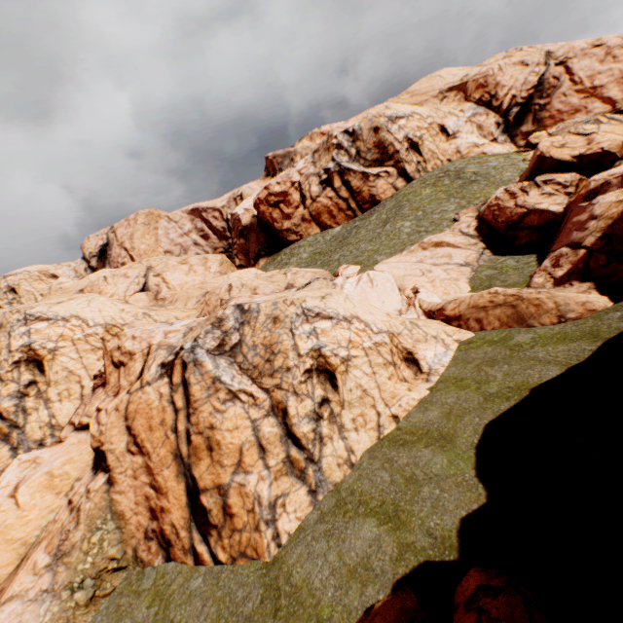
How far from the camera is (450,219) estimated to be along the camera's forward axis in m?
31.6

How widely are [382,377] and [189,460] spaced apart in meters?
8.26

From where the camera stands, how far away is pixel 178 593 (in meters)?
10.6

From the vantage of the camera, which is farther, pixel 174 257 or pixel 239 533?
pixel 174 257

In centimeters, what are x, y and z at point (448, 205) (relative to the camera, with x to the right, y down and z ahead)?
(1522, -1175, 3466)

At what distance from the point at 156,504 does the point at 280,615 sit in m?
6.85

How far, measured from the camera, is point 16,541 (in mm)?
13305

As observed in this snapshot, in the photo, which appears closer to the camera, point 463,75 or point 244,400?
point 244,400

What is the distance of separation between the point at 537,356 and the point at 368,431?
7104 mm

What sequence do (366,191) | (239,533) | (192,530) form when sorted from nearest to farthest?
(239,533) → (192,530) → (366,191)

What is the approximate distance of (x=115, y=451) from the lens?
1343 cm

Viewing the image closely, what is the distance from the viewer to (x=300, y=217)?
52.0 metres

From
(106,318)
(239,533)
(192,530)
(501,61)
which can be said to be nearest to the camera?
(239,533)

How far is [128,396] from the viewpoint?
14.0 m

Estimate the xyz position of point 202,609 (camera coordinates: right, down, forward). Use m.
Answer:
(-3.35, 9.20, 9.60)

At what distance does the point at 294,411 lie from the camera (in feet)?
37.8

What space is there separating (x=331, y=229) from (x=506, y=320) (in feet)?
130

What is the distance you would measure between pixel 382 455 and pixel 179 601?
8.27 m

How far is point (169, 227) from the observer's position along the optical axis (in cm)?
7950

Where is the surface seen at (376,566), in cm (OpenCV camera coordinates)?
(169, 667, 816)

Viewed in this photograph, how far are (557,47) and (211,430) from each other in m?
78.9

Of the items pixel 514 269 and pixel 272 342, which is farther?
pixel 514 269

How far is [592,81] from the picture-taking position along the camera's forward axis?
51.3 metres
